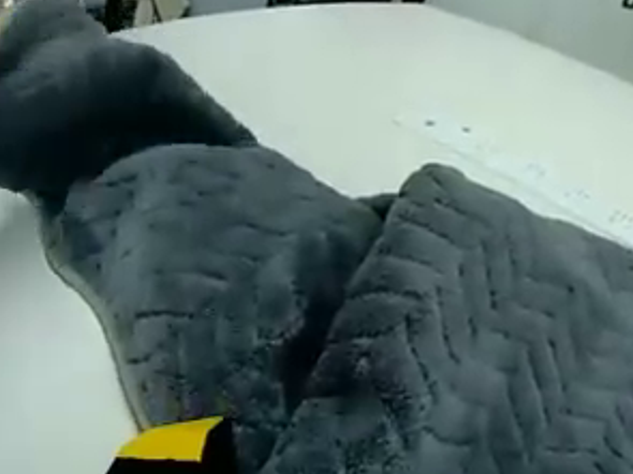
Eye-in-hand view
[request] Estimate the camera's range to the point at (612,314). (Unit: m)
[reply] About 0.180 m.
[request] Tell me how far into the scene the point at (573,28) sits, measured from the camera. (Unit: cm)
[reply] About 201.5 cm.
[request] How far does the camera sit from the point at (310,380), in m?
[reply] About 0.135 m.
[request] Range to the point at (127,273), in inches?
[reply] About 6.7 in.
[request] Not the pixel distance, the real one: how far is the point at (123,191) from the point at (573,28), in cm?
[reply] About 258.4 cm.
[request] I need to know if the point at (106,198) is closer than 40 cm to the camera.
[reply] Yes.
